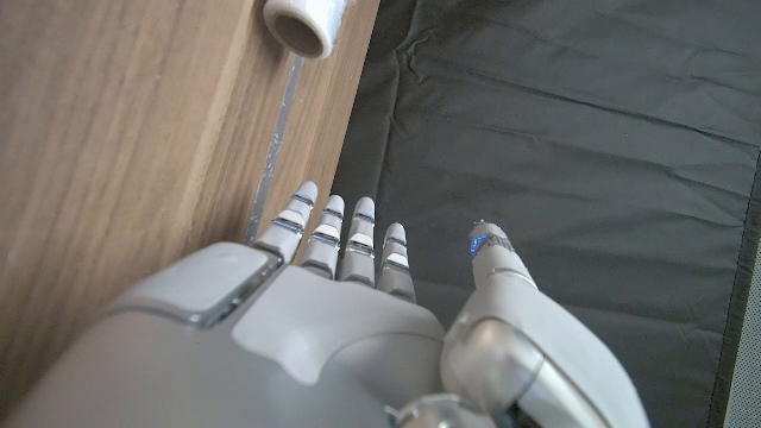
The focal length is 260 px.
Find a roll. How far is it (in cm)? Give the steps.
Pixel: (302, 21)
Opposite edges: (269, 29), (339, 29)
Span in pixels = 339 - 269 = 70 px
Real span ~ 4.6 cm
Distance = focal length * real span / span in pixels = 260 * 4.6 / 70 = 17.1 cm
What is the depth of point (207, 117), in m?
0.15
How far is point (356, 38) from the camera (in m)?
0.41
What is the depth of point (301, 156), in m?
0.30
